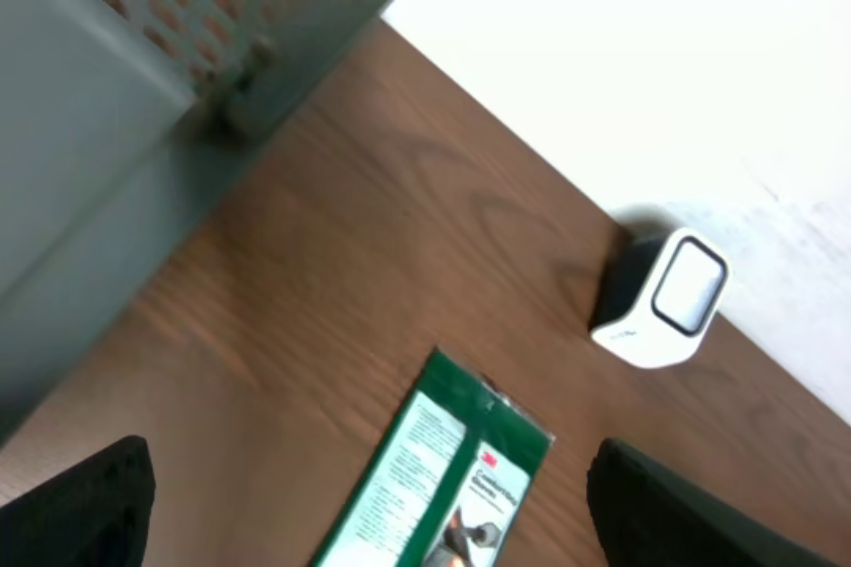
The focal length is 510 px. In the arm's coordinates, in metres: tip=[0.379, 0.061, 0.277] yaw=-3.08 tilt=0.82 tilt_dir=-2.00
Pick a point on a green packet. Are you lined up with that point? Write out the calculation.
Green packet: at (427, 514)
Spot straight below the gripper: (180, 426)
Offset right in the image ≈ 0.183 m
Offset up in the image ≈ -0.065 m
Image right, in the arm's axes = (cos(yaw), sin(yaw)) = (cos(-3.08), sin(-3.08)) = (-0.998, -0.062)
Image up, in the arm's axes = (-sin(yaw), cos(yaw)) = (0.062, -0.998)
Move = offset right * image right + offset up * image up = 0.183 * (-0.998, -0.062) + (-0.065) * (0.062, -0.998) = (-0.187, 0.054) m
Target = tip + move = (0.379, 0.061) + (-0.187, 0.054) = (0.192, 0.115) m
Distance to move = sqrt((-0.187)^2 + 0.054^2) = 0.195 m
Lined up (within 0.02 m)? 0.195 >= 0.02, so no
